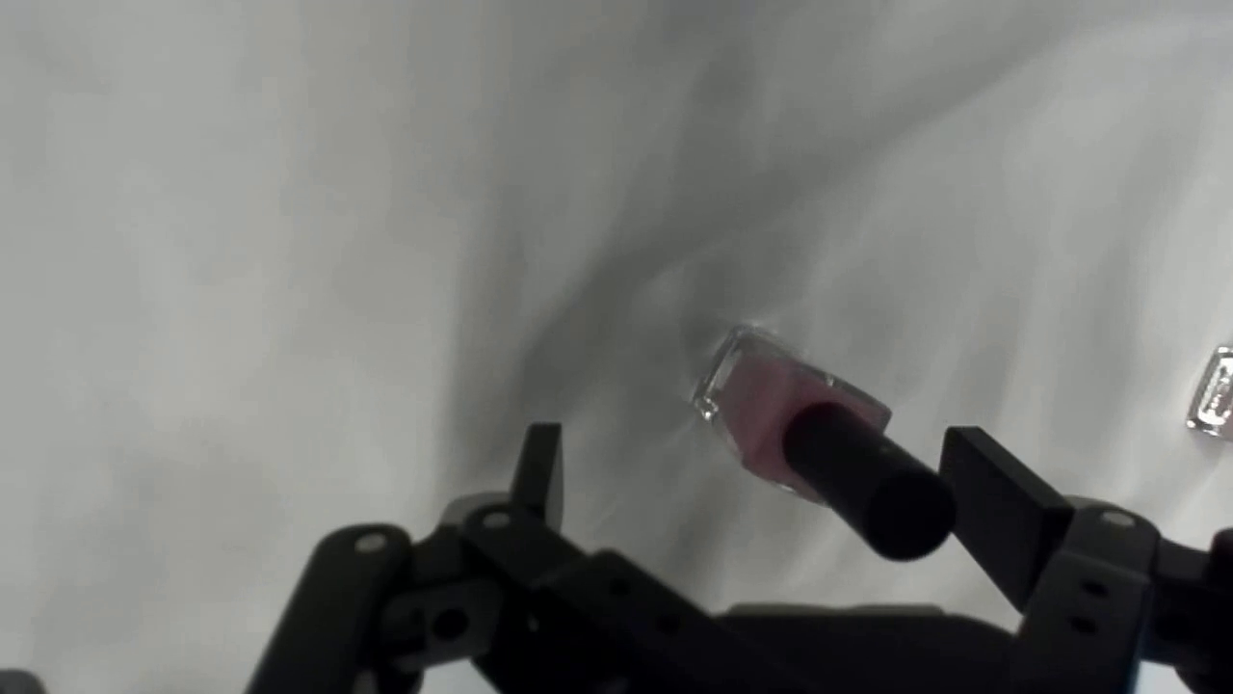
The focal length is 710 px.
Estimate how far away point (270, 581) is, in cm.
19.0
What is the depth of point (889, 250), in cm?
19.2
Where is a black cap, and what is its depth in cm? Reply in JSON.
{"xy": [867, 482], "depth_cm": 12.4}
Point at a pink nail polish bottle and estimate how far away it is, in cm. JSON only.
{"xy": [761, 410], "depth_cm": 15.7}
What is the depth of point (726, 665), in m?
0.075
